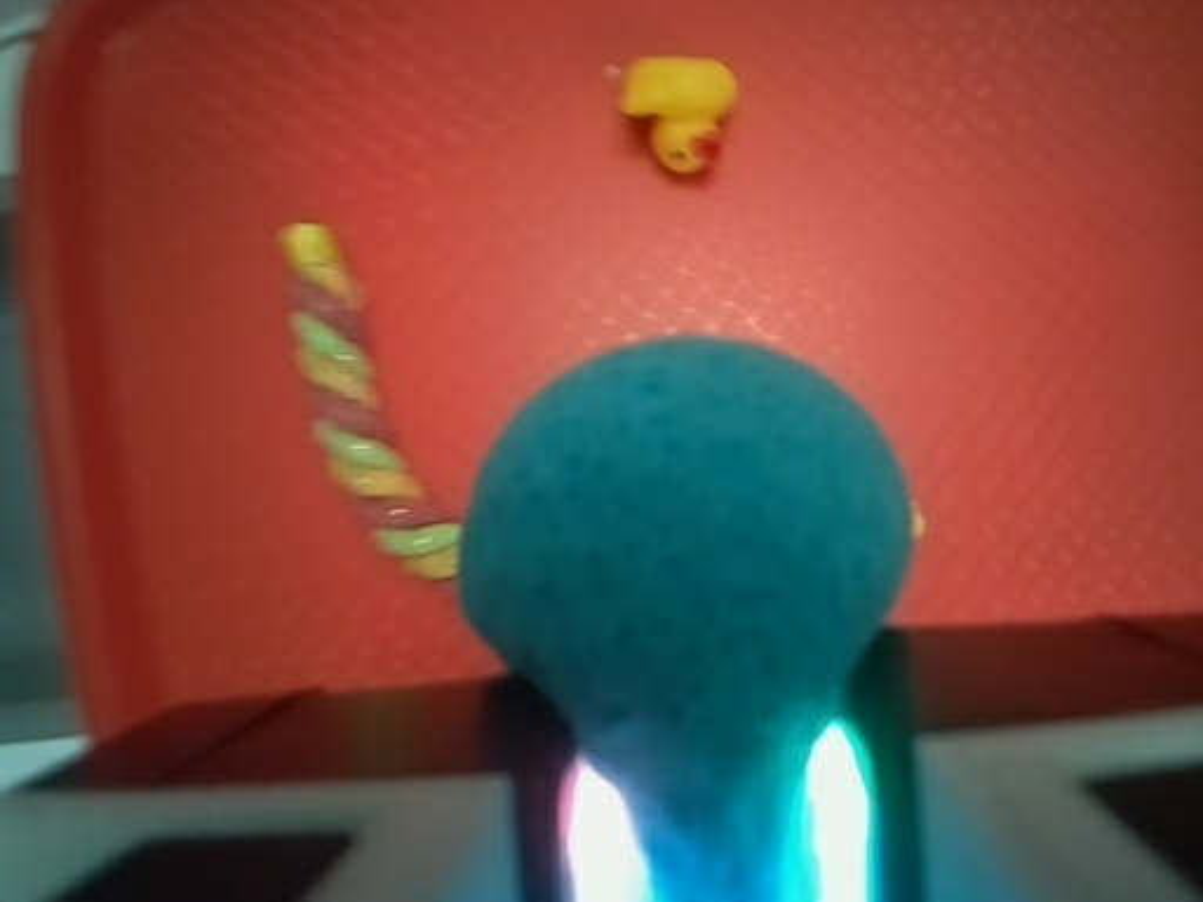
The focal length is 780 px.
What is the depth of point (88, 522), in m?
0.203
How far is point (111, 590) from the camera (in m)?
0.206
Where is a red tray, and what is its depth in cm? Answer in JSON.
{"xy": [1037, 189], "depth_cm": 23.1}
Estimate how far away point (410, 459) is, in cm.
21.8
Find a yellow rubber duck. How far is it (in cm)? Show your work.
Pixel: (687, 95)
Endpoints: (672, 171), (682, 56)
Apparent span = sqrt((682 - 672)^2 + (171 - 56)^2) = 115 px
Actual span ≈ 2.9 cm
Distance = focal length * actual span / apparent span = 780 * 2.9 / 115 = 19.7 cm
